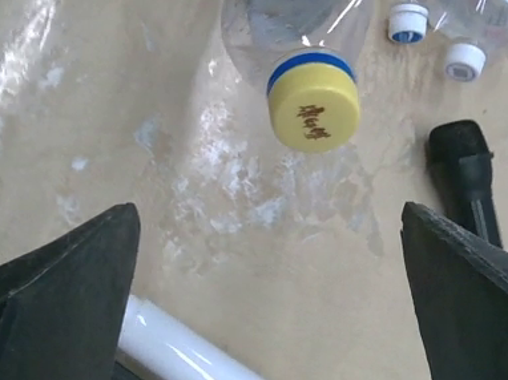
Q: Under the convention that brightness falls off with distance from the lens in a depth image, which object shows up more dimly, the yellow cap at pixel (314, 109) or the white cap at pixel (466, 59)?
A: The white cap.
Q: If the robot pushed the white cap at pixel (466, 59) sideways toward the bottle at pixel (297, 9), would it push to the left or right, as seen by the camera?
A: Left.
Q: If the yellow cap at pixel (314, 109) and the white cap at pixel (466, 59) were towed in a line straight toward the camera, would the yellow cap at pixel (314, 109) be in front?
A: Yes.
Q: If this photo were flipped upside down, would the bottle at pixel (297, 9) appear above the yellow cap at pixel (314, 109)?
A: No.
Q: In OpenGL-style texture coordinates with v = 0 at the bottom of the image, which has the smaller v, the yellow cap at pixel (314, 109) or the bottle at pixel (297, 9)?
A: The yellow cap.
Q: The white cap at pixel (466, 59) is smaller than the bottle at pixel (297, 9) in real life: false or true?
A: True.
